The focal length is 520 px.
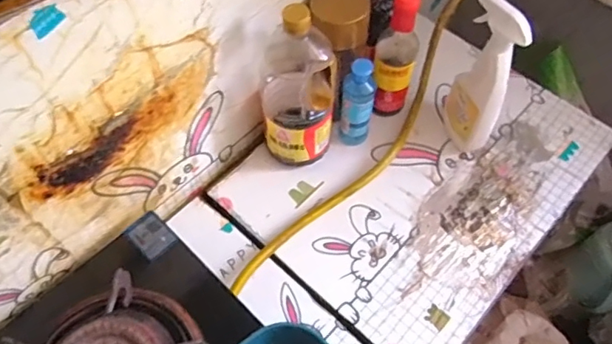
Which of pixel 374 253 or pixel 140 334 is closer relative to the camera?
pixel 140 334

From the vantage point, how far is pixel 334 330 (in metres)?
0.712

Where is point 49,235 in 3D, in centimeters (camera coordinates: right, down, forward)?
(-31.2, 7.7, 62.8)

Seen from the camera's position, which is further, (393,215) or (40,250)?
(393,215)

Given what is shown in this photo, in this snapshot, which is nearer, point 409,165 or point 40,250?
point 40,250

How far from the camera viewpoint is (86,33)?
0.498m

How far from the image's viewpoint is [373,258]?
0.771 meters

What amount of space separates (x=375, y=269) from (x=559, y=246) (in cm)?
74.4

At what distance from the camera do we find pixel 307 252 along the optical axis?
2.527ft

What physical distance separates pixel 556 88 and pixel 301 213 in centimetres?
64.9

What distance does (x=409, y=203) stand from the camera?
2.663ft

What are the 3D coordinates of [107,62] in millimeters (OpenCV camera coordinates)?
(-206, -114, 536)

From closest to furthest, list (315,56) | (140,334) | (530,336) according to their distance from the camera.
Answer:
1. (140,334)
2. (315,56)
3. (530,336)

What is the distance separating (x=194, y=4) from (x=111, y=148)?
196mm

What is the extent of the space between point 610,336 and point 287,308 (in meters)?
0.837

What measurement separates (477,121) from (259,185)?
14.02 inches

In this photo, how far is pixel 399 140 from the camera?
858mm

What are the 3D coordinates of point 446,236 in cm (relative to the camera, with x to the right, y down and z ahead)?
(21.4, 9.8, 78.5)

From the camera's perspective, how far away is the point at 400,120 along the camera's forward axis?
0.873 meters

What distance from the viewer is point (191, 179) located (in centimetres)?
79.8

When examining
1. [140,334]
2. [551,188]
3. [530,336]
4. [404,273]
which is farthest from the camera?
[530,336]

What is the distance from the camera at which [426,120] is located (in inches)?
34.88

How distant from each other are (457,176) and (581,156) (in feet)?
0.709
